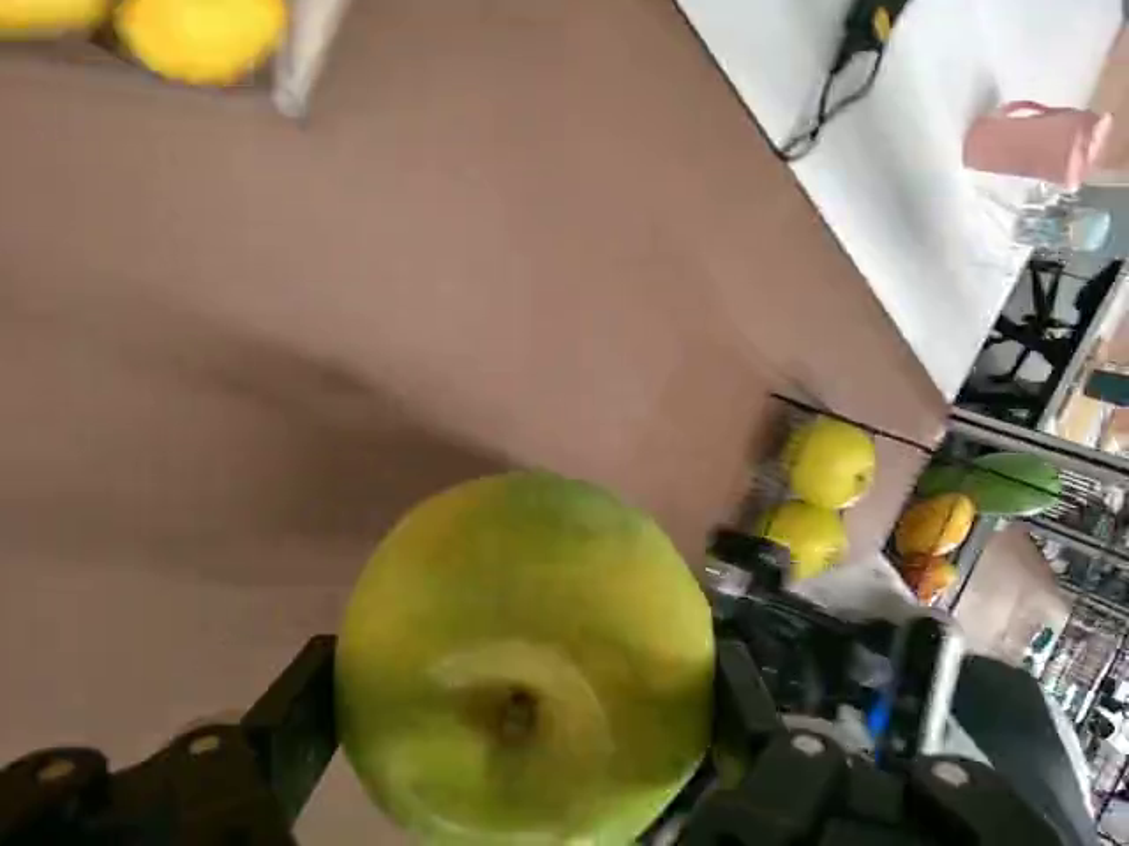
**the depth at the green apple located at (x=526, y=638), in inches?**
The camera is separated from the green apple located at (x=526, y=638) by 4.7 in.

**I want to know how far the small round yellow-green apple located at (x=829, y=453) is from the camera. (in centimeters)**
The distance from the camera to the small round yellow-green apple located at (x=829, y=453) is 81.3 cm.

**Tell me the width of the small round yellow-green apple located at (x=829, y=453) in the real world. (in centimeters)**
The real-world width of the small round yellow-green apple located at (x=829, y=453) is close to 10.7 cm.

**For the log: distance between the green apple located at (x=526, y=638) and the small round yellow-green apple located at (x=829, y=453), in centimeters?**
As the crow flies, the green apple located at (x=526, y=638) to the small round yellow-green apple located at (x=829, y=453) is 76.3 cm.

